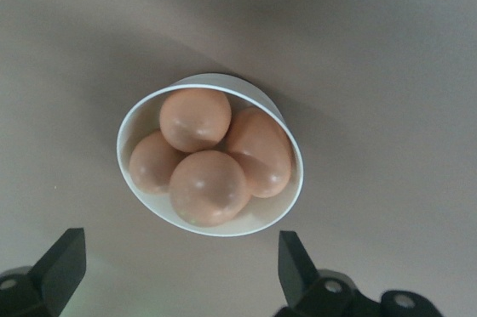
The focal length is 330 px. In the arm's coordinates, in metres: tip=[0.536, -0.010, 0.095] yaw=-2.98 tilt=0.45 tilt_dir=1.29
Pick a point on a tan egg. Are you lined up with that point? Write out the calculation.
Tan egg: at (209, 192)
Going straight down, the gripper lands at: (193, 209)
Offset right in the image ≈ 0.008 m
Offset up in the image ≈ 0.011 m
Image right, in the arm's axes = (cos(yaw), sin(yaw)) = (cos(-2.98), sin(-2.98)) = (-0.987, -0.161)
Image up, in the arm's axes = (-sin(yaw), cos(yaw)) = (0.161, -0.987)
Move = offset right × image right + offset up × image up = 0.008 × (-0.987, -0.161) + 0.011 × (0.161, -0.987) = (-0.006, -0.012) m
New position = tip + move = (0.536, -0.010) + (-0.006, -0.012) = (0.530, -0.022) m
Distance to move = √((-0.006)² + (-0.012)²) = 0.013 m
Lined up (within 0.02 m)? 0.013 < 0.02, so yes
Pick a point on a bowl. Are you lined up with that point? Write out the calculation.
Bowl: at (260, 213)
Going straight down, the gripper lands at: (193, 209)
Offset right in the image ≈ 0.036 m
Offset up in the image ≈ -0.038 m
Image right, in the arm's axes = (cos(yaw), sin(yaw)) = (cos(-2.98), sin(-2.98)) = (-0.987, -0.161)
Image up, in the arm's axes = (-sin(yaw), cos(yaw)) = (0.161, -0.987)
Move = offset right × image right + offset up × image up = 0.036 × (-0.987, -0.161) + (-0.038) × (0.161, -0.987) = (-0.042, 0.032) m
New position = tip + move = (0.536, -0.010) + (-0.042, 0.032) = (0.494, 0.022) m
Distance to move = √((-0.042)² + 0.032²) = 0.053 m
Lined up (within 0.02 m)? 0.053 ≥ 0.02, so no
